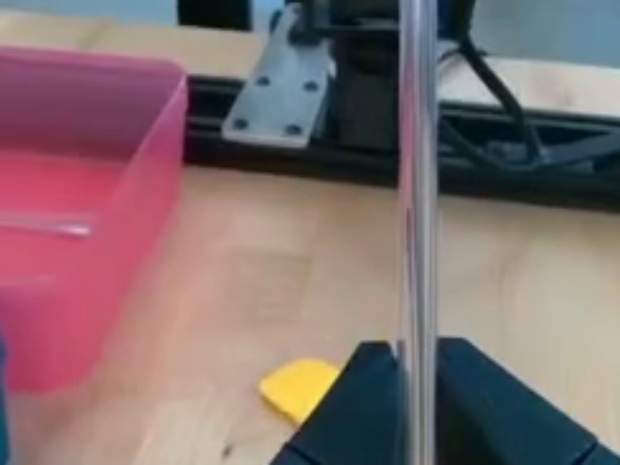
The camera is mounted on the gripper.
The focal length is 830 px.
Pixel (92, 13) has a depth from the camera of 100.4 inches.
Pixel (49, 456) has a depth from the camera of 12.5 inches.
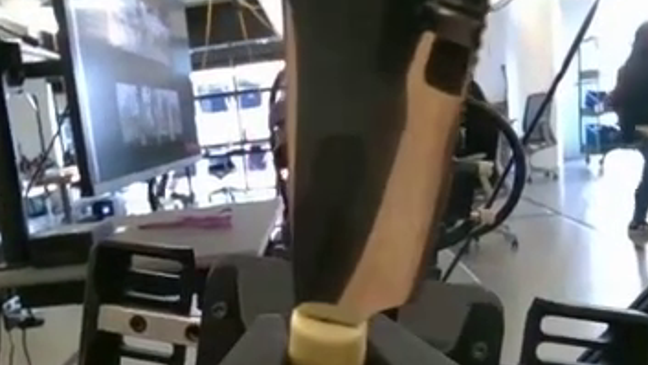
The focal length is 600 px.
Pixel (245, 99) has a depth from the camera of 191.7 inches.
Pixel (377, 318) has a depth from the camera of 4.0 inches.
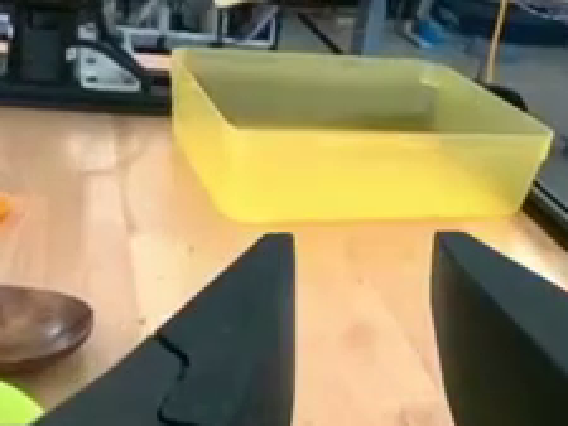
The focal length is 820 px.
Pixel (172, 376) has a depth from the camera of 2.6 inches.
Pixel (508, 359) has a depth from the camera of 3.2 inches.
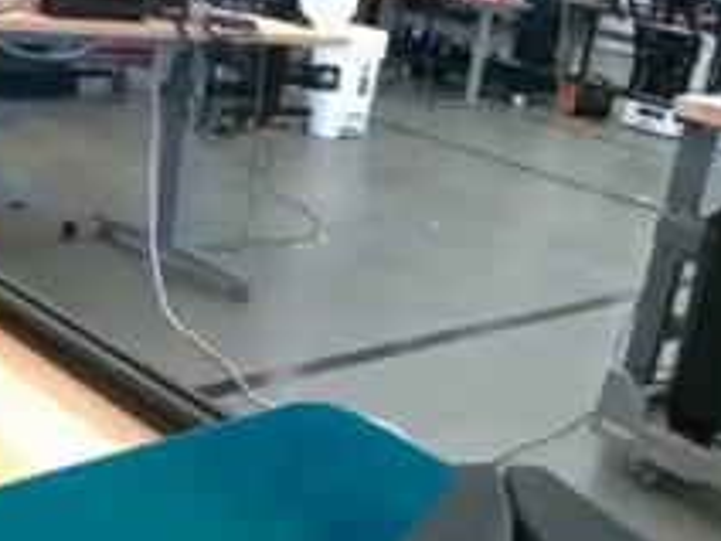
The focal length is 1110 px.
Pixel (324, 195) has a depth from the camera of 175.9 inches.
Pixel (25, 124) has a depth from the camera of 159.7 inches.
